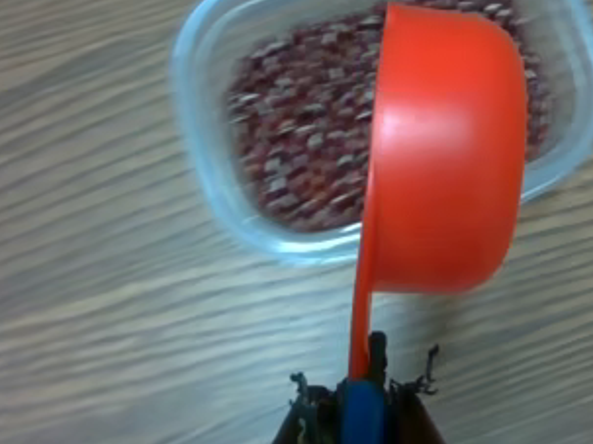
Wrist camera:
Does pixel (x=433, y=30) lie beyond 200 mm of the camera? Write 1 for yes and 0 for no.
0
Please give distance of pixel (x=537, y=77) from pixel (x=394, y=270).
Approximately 186 mm.
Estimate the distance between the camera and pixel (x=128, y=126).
Approximately 323 mm.
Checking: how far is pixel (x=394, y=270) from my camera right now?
Approximately 113 mm.
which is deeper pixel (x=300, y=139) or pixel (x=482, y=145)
Pixel (x=300, y=139).
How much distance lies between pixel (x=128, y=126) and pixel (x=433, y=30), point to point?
Approximately 236 mm.
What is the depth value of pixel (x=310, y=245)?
Approximately 234 mm.
